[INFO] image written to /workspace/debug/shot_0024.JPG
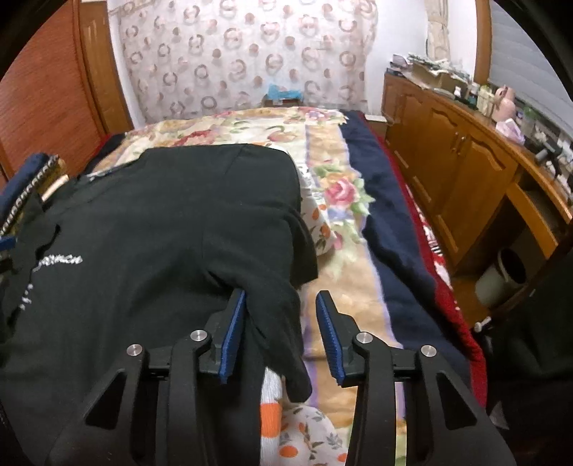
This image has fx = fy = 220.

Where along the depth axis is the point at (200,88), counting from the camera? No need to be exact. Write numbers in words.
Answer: One hundred fifty-six centimetres.
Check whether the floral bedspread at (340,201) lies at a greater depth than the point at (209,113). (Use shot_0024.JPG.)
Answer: No.
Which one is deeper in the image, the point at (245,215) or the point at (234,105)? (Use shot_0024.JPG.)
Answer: The point at (234,105).
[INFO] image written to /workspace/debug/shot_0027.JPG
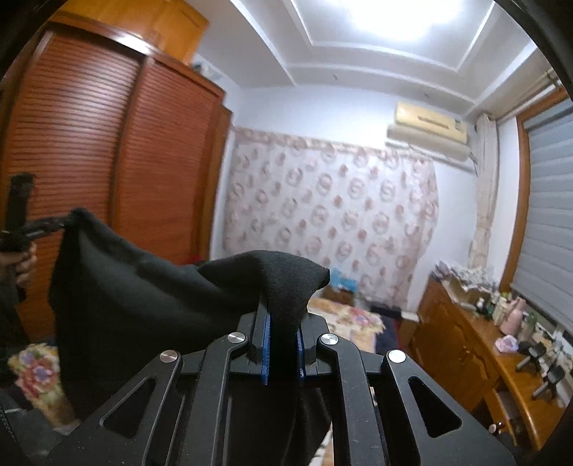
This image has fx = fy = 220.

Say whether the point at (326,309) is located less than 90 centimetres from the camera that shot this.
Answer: No.
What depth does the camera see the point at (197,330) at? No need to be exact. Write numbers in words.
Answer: Twelve centimetres.
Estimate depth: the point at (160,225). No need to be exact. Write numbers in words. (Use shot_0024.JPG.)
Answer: Sixteen centimetres.
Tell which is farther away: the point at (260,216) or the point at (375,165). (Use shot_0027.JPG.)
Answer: The point at (260,216).
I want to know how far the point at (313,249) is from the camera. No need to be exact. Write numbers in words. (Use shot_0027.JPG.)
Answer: Two hundred twenty-four centimetres.
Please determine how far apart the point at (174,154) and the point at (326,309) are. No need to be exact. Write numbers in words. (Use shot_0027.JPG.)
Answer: One hundred forty-one centimetres.
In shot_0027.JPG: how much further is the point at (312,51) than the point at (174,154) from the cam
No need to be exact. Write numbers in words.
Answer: Thirty-one centimetres.
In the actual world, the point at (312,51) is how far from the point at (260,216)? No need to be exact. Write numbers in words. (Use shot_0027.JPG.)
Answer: One hundred seventy-nine centimetres.
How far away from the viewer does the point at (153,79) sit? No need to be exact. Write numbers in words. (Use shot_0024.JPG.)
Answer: One hundred forty-two centimetres.
